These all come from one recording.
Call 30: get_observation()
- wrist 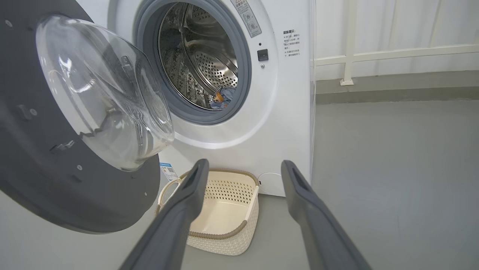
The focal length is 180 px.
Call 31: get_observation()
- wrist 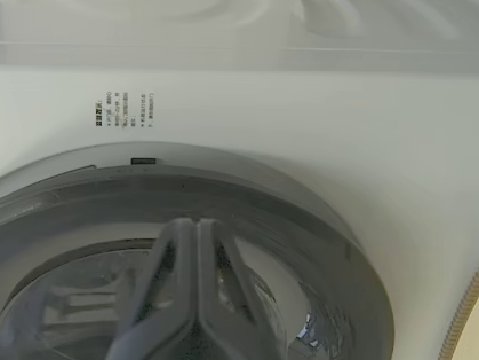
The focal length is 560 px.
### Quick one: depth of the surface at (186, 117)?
16.4 inches

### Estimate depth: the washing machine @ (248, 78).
16.0 inches

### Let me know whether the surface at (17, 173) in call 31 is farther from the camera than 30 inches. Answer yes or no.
no

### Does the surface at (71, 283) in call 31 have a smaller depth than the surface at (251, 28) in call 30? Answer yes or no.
no

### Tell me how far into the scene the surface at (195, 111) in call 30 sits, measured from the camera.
22.0 inches

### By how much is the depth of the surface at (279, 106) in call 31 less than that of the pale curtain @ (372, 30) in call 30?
19.4 inches

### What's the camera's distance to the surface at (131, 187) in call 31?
15.5 inches

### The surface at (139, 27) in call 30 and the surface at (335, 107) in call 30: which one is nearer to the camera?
the surface at (139, 27) in call 30

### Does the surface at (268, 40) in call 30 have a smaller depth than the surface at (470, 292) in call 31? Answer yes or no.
yes

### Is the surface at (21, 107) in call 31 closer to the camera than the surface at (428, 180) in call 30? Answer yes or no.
yes

